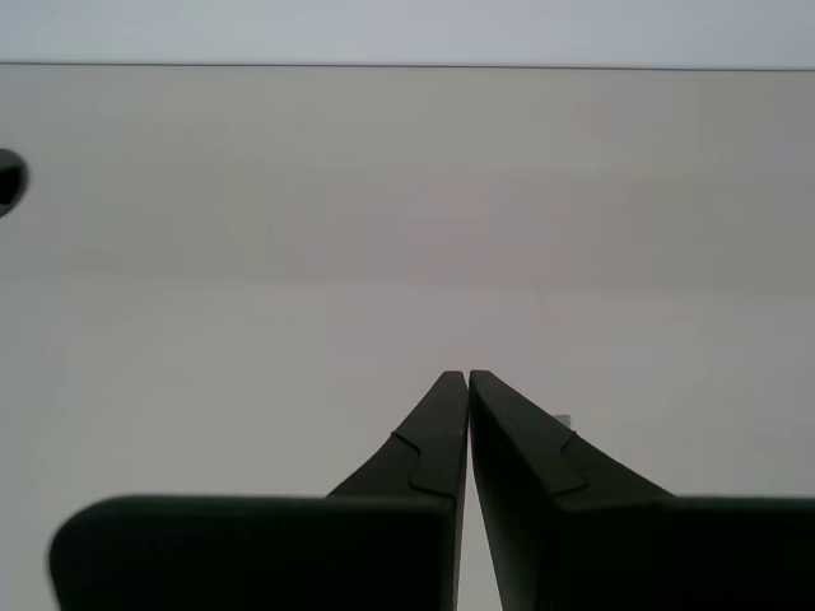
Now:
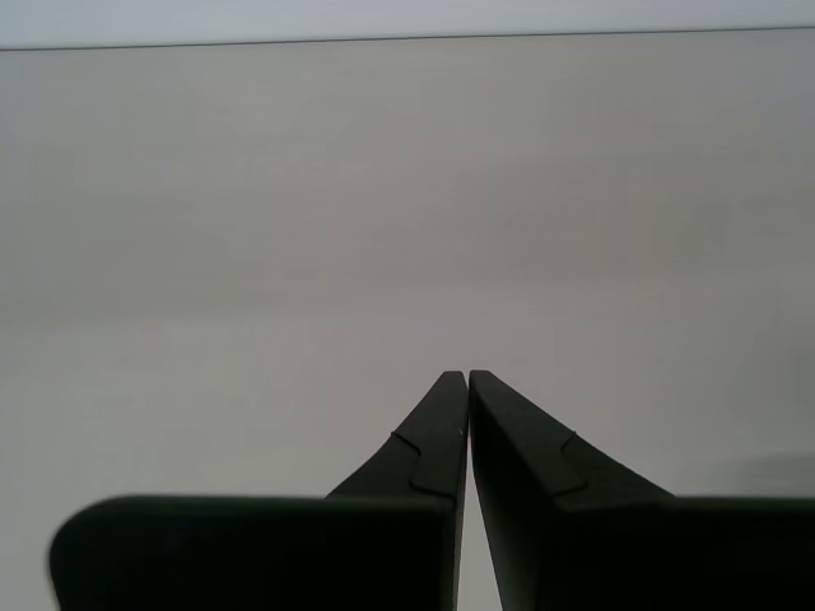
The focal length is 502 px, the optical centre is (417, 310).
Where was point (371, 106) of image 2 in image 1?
[481, 126]
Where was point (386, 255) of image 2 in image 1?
[484, 271]
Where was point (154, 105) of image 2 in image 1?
[284, 112]
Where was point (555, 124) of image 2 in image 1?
[663, 155]
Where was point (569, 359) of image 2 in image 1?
[655, 391]
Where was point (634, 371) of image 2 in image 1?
[721, 411]
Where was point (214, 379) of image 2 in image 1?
[318, 370]
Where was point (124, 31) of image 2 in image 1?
[264, 44]
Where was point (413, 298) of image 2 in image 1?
[506, 315]
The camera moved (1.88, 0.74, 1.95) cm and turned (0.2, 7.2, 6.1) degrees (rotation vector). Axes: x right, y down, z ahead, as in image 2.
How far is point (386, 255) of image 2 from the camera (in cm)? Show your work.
In image 1: (484, 271)
Lens distortion: small
Without the rotation = (484, 271) rotated by (-0.2, -7.2, -6.1) degrees = (416, 270)
Parallax in x = 416 - 386 = 30 px
Pixels from centre = 416 - 417 = -1 px
Depth = (focal length · move right - pixels from centre · move ahead) / parallax = (502 · 1.88 - (-1) · 1.95) / 30 = (943.76 - (-1.95)) / 30 = 945.71 / 30 = 31.5 cm
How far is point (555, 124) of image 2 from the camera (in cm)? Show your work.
In image 1: (663, 155)
Lens distortion: small
Without the rotation = (663, 155) rotated by (-0.2, -7.2, -6.1) degrees = (572, 144)
Parallax in y = 144 - 124 = 20 px
Pixels from centre = 144 - 310 = -166 px
Depth = (focal length · move down - pixels from centre · move ahead) / parallax = (502 · 0.74 - (-166) · 1.95) / 20 = (371.48 - (-323.7)) / 20 = 695.18 / 20 = 34.8 cm
